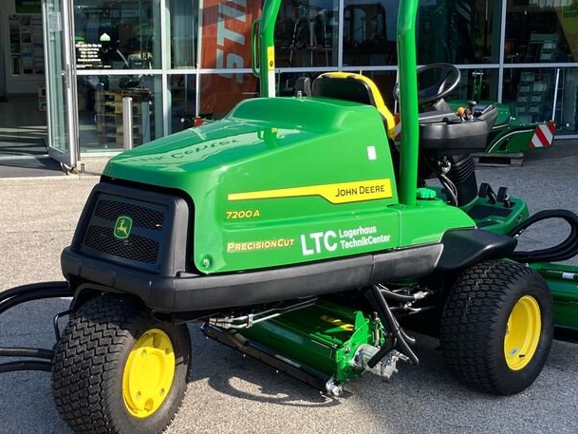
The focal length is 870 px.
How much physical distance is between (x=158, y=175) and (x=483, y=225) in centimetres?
253

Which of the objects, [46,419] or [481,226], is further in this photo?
[481,226]

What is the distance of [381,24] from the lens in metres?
12.2

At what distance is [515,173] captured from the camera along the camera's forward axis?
1027 cm

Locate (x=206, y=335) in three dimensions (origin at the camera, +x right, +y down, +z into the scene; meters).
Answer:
(-0.43, 0.61, 4.47)

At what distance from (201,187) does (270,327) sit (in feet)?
3.30

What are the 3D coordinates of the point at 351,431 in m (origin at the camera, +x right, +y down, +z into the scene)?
(0.27, 0.92, 3.75)

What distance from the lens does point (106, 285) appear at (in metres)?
3.37

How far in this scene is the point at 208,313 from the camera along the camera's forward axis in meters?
3.55

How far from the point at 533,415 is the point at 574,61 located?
1041 centimetres

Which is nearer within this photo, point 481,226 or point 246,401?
point 246,401

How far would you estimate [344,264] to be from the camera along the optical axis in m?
3.60

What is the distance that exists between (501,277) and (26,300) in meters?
2.13

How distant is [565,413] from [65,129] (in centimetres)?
771

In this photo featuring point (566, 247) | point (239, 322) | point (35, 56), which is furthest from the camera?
point (35, 56)

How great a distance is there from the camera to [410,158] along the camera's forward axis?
3.89 meters

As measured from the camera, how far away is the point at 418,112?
3988mm

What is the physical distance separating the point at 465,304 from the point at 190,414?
1329 millimetres

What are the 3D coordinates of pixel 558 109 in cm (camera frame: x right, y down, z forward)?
(409, -163, 1342)

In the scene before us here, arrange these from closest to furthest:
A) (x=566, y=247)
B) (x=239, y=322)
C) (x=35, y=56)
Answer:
(x=239, y=322) → (x=566, y=247) → (x=35, y=56)

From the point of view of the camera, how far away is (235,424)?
381 centimetres

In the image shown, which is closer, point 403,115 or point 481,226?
point 403,115

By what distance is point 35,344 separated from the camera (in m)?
4.69
